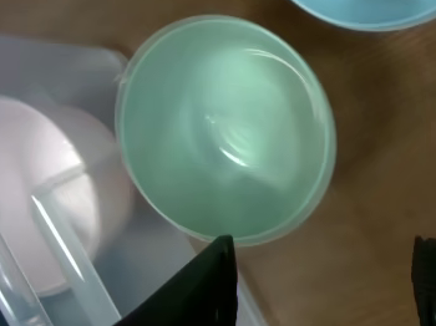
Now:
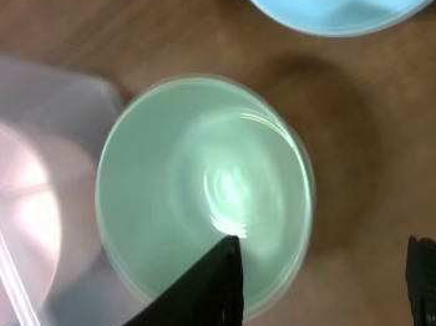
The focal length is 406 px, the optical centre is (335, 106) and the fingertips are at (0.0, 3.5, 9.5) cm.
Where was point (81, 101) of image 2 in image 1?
[91, 73]
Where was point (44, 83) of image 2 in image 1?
[50, 58]
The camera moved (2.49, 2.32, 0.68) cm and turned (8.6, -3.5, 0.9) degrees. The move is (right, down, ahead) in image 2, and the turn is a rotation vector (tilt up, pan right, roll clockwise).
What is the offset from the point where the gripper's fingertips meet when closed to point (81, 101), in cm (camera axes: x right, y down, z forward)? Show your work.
Match in image 1: (91, 73)
Lens distortion: small
With the camera's turn undone = (91, 73) rotated by (-8.6, 3.5, -0.9) degrees = (124, 138)
Disparity in x = 124 - 81 = 43 px
Pixels from centre = 124 - 335 = -211 px
Depth = (focal length * move right - pixels from centre * move ahead) / disparity = (406 * 2.49 - (-211) * 0.68) / 43 = (1010.94 - (-143.48)) / 43 = 1154.42 / 43 = 26.8 cm
Right of the camera ≈ -17.0 cm
Down from the camera ≈ -0.4 cm
From the fingertips = (right, down, depth) - fingertips = (-17.0, -0.4, 26.8) - (0.0, 3.5, 9.5) = (-17.0, -3.9, 17.3) cm
Would closing now pinch that exact spot? no
